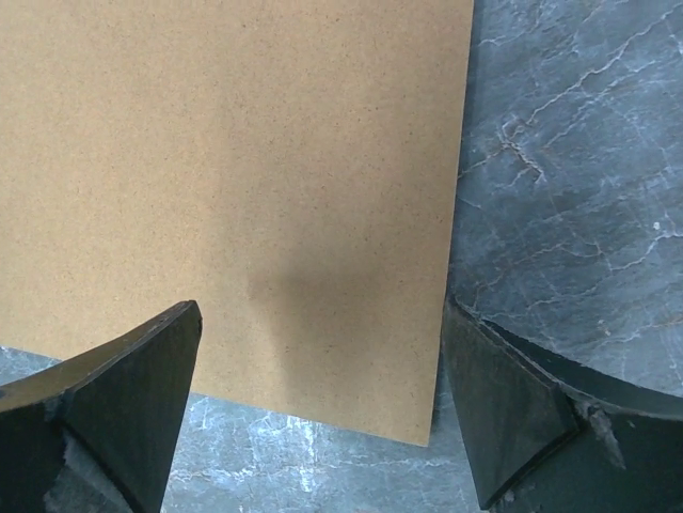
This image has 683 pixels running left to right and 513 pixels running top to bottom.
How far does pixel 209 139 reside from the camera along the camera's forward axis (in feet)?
0.583

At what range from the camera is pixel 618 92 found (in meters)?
0.137

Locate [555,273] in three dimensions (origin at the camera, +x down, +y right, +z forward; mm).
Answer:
(5, 66, 145)

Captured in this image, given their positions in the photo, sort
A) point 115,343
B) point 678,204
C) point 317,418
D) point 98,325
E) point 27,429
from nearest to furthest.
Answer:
point 27,429 → point 115,343 → point 678,204 → point 317,418 → point 98,325

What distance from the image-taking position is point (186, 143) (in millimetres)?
181

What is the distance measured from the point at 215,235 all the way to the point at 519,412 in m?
0.128

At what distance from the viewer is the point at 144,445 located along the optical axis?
102 mm

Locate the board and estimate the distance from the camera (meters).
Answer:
[172,151], 0.183 meters

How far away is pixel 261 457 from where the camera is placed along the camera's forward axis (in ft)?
0.590

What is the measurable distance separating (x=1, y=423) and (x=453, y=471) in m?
0.140

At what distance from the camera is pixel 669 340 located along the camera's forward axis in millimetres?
137

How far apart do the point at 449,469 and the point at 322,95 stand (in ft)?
0.449

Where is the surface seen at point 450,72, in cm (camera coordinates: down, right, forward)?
(-6.0, 3.5, 15.1)

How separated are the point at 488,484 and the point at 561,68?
0.390 ft

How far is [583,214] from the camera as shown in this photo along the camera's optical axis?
0.142 meters

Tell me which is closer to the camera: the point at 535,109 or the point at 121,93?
the point at 535,109

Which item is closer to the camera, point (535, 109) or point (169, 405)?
point (169, 405)

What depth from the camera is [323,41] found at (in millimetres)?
162
